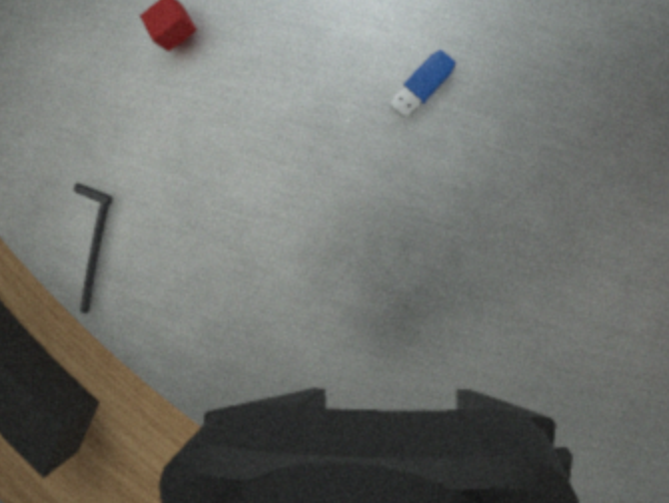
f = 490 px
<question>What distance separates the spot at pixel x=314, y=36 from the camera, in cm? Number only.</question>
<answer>25.0</answer>
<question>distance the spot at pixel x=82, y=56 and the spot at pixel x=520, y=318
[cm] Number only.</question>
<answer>31.2</answer>
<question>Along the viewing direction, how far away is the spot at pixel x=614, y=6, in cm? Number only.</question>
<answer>22.1</answer>
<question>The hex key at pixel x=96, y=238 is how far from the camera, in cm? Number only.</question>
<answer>27.5</answer>
